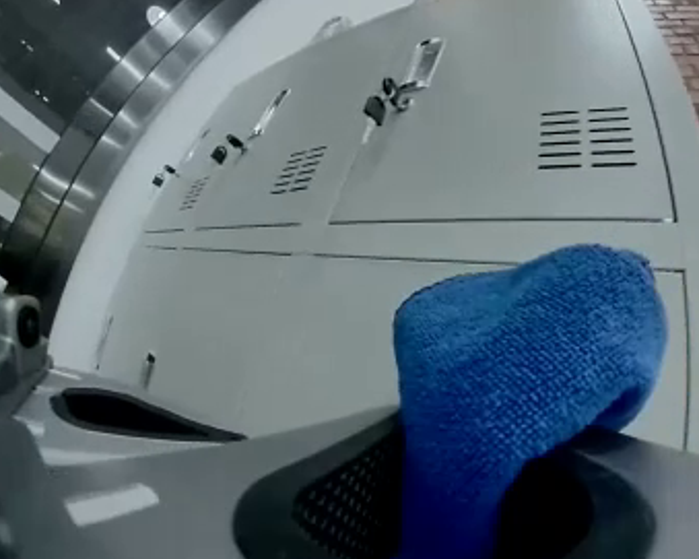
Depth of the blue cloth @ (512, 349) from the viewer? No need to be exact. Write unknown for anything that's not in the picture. approx. 0.07m
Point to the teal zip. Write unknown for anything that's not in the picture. unknown
